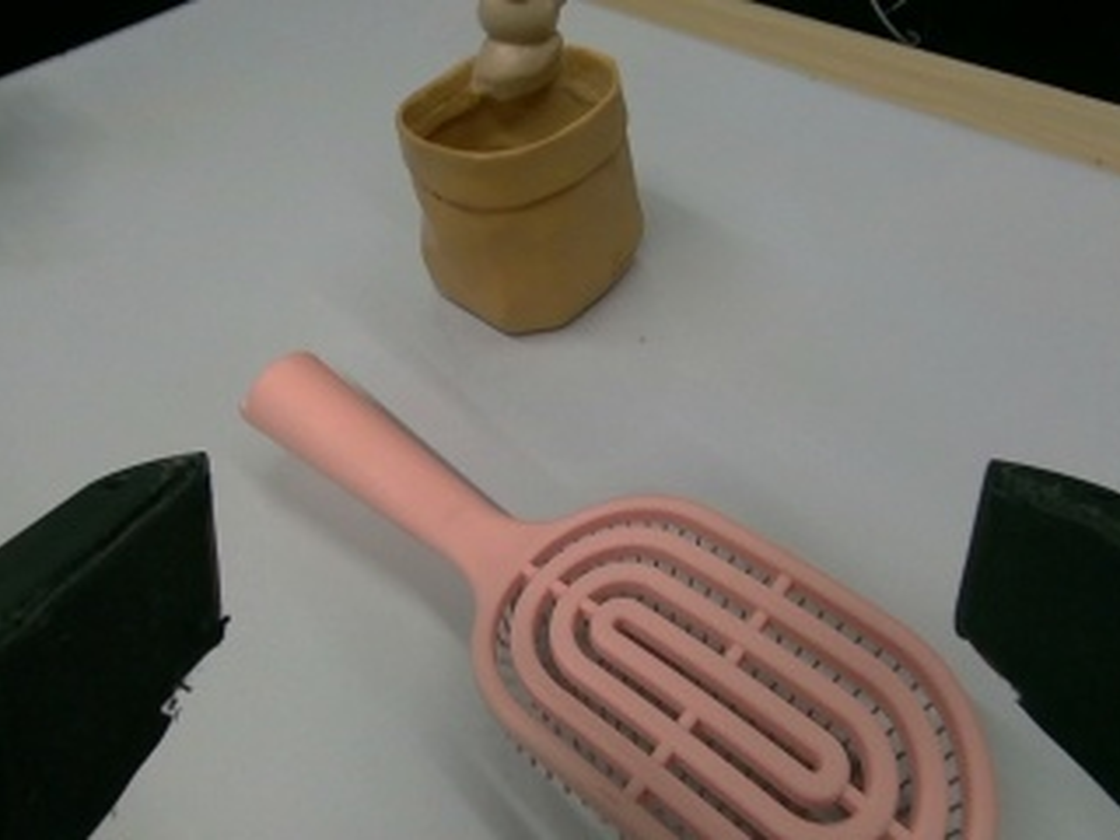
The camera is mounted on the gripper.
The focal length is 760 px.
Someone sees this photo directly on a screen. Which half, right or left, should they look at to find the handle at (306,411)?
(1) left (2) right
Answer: (1) left
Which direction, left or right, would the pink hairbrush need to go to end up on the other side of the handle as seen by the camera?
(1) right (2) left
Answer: (2) left
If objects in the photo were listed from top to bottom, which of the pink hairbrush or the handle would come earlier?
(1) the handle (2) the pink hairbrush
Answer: (1) the handle
